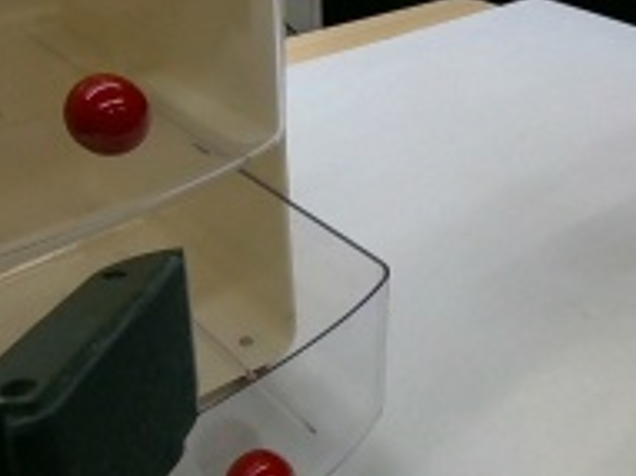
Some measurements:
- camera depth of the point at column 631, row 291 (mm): 321
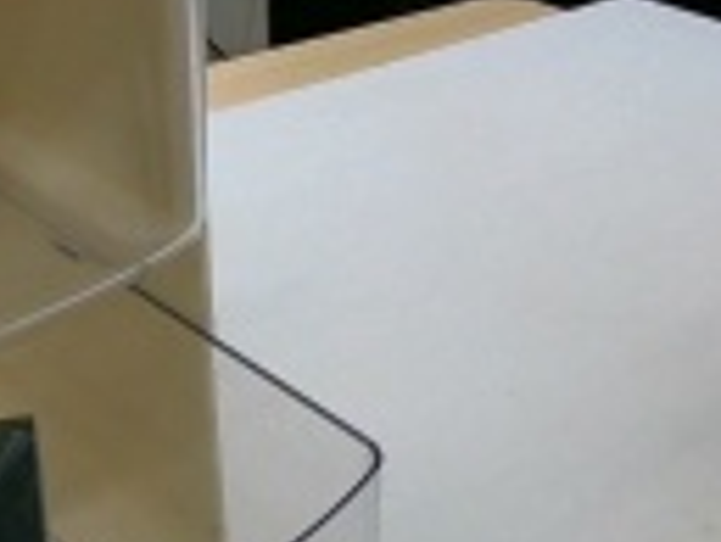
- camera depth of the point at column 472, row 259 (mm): 441
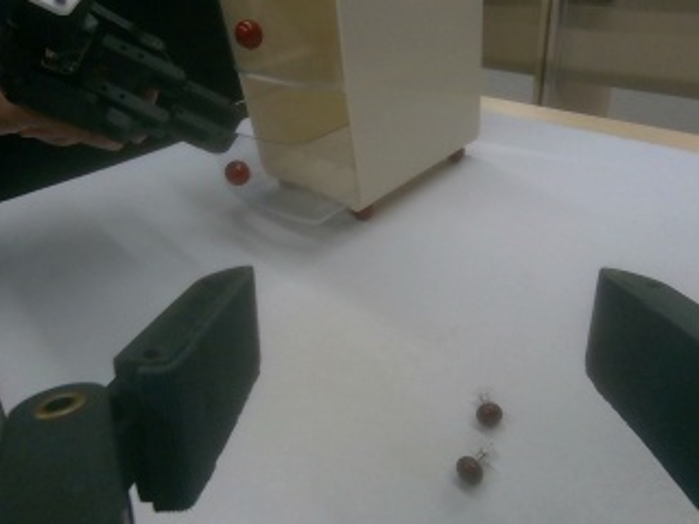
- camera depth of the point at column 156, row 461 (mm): 68
